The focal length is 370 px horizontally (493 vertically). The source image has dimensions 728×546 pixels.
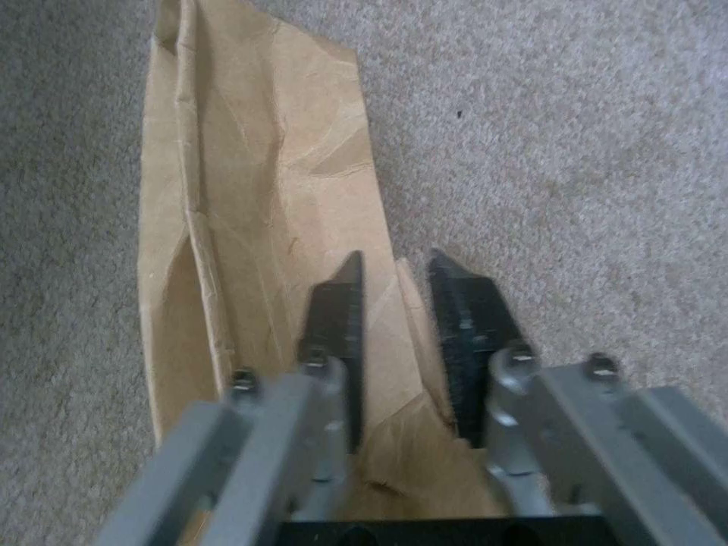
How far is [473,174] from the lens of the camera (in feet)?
0.576

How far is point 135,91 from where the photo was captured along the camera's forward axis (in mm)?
177

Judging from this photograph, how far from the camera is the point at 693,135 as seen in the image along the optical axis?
7.07 inches

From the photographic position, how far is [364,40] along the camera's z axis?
0.190 meters

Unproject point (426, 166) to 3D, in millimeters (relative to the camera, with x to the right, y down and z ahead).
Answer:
(29, -39, 176)

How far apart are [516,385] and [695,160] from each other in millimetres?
171

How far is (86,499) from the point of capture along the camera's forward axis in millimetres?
141

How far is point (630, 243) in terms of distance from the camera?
0.169 meters

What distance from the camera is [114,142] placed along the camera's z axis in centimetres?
17.1

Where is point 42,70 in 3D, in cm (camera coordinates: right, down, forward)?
(-16.0, -7.6, 17.9)

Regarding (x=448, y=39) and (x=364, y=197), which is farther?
(x=448, y=39)

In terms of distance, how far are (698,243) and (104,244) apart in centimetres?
27.2

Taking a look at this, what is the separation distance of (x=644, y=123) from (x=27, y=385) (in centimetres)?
29.6

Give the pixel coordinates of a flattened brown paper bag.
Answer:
(258,189)

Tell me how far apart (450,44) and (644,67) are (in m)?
0.101

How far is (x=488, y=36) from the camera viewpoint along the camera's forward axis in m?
0.191
